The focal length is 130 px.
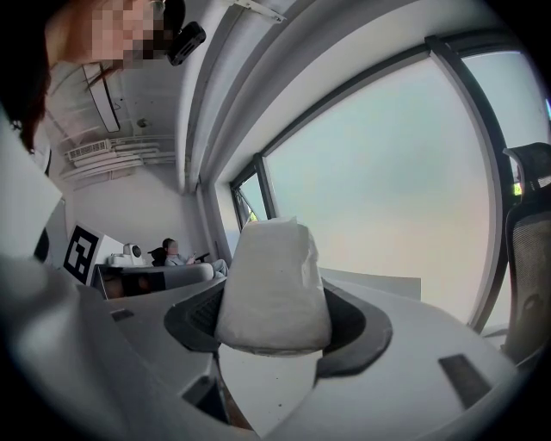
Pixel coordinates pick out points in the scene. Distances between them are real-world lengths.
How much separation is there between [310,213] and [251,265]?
1.005 meters

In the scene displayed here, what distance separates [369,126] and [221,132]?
48.01 inches

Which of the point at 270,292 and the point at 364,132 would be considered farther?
the point at 364,132

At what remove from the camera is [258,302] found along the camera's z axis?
74 millimetres

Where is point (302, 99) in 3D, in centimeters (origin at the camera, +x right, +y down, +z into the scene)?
(15.2, -72.5, 63.7)

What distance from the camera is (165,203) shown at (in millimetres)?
2122

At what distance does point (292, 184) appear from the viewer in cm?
113.3

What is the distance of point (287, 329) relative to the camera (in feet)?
0.213

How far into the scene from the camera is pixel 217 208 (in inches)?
77.97

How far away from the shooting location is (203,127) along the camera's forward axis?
0.864 meters

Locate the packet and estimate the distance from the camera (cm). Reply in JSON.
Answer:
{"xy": [274, 288], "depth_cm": 7.7}

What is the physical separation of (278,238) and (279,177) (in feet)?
3.948

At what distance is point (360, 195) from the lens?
0.719 metres

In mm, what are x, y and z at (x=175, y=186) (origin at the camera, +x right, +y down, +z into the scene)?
(-2113, -624, 2241)

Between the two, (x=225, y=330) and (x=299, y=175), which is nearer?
(x=225, y=330)

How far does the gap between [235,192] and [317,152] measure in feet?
4.853

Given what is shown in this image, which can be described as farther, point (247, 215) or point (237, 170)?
point (247, 215)

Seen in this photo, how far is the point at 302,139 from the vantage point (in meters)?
0.932
